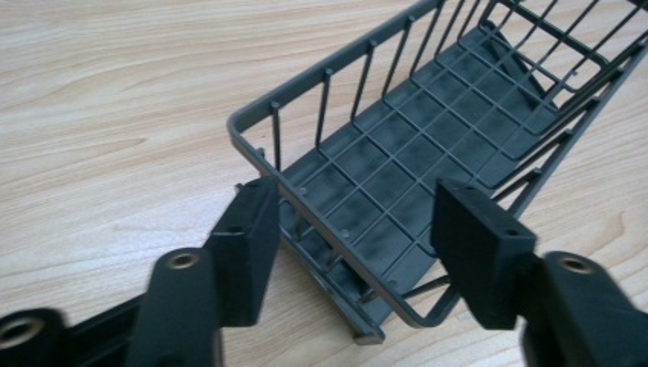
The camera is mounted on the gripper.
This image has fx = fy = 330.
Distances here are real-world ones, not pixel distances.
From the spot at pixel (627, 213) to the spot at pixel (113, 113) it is 0.37 m.
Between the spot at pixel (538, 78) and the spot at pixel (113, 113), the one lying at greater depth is the spot at pixel (538, 78).
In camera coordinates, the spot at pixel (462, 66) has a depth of 0.26 m.
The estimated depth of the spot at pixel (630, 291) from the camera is 0.21 m.
